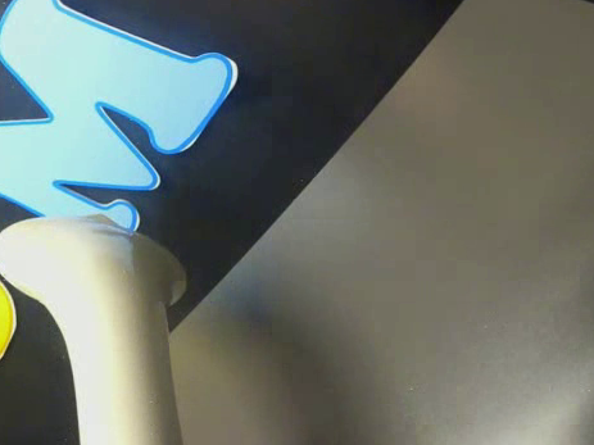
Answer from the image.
Query: which one closer to camera, the surface at (243,362) or the steamer at (122,425)?
Result: the steamer at (122,425)
Query: which one closer to camera, the surface at (114,422) or the surface at (429,343)?
Result: the surface at (114,422)
Query: which one closer to camera, the surface at (462,255) or the surface at (109,348)?
Result: the surface at (109,348)
Query: which one closer to camera, the surface at (116,114) or the surface at (193,318)?
Result: the surface at (193,318)
